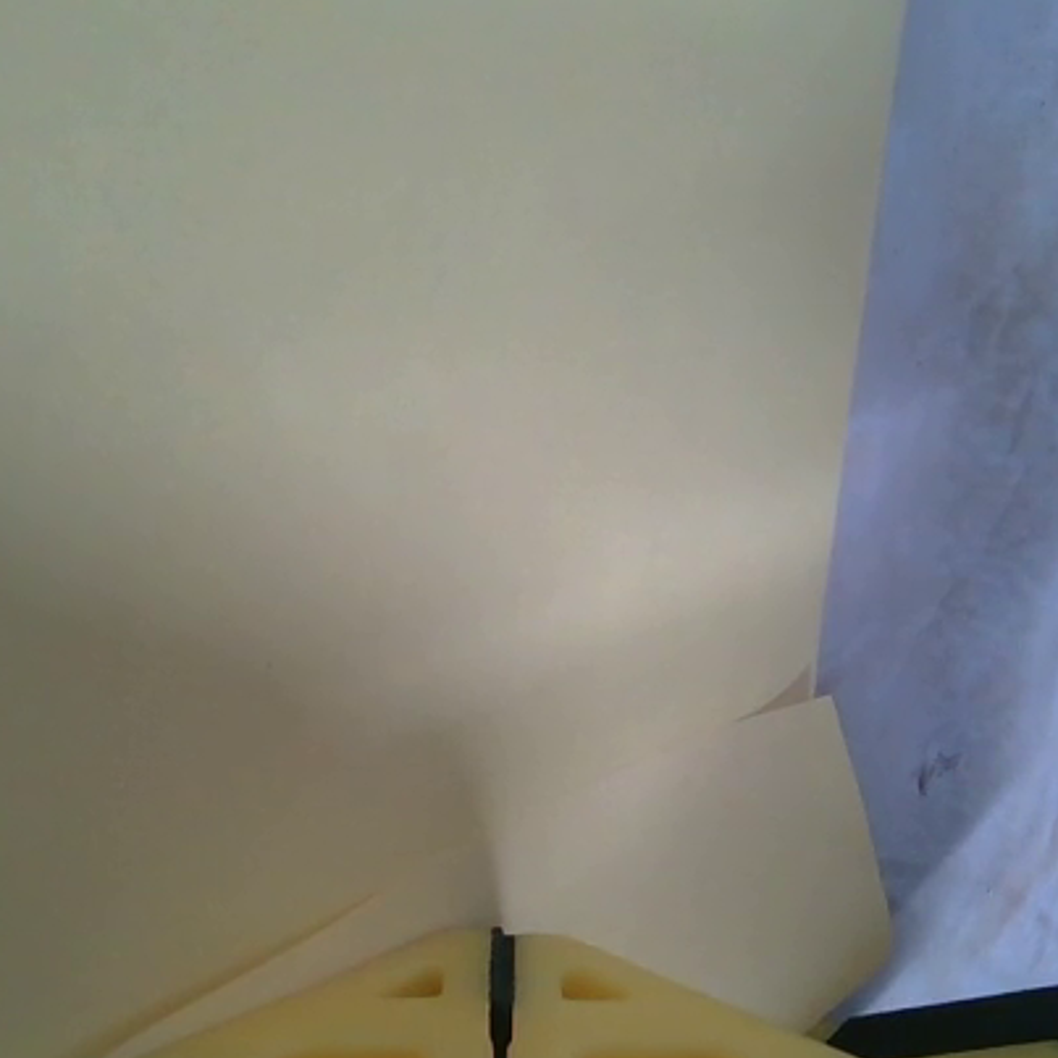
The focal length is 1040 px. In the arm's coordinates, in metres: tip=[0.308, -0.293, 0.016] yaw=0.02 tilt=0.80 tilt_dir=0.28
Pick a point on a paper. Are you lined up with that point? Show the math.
Paper: pixel (258, 413)
Where the gripper would land, going straight down: (484, 972)
Offset right in the picture ≈ -0.021 m
Offset up in the picture ≈ 0.052 m
Picture right, in the arm's axes = (cos(yaw), sin(yaw)) = (cos(0.02), sin(0.02)) = (1.000, 0.020)
Picture up, in the arm's axes = (-sin(yaw), cos(yaw)) = (-0.020, 1.000)
Move = offset right × picture right + offset up × picture up = -0.021 × (1.000, 0.020) + 0.052 × (-0.020, 1.000) = (-0.022, 0.052) m
Goal = tip + move = (0.308, -0.293) + (-0.022, 0.052) = (0.286, -0.241) m
Distance to move = √((-0.022)² + 0.052²) = 0.056 m
Lined up (within 0.02 m)? 0.056 ≥ 0.02, so no
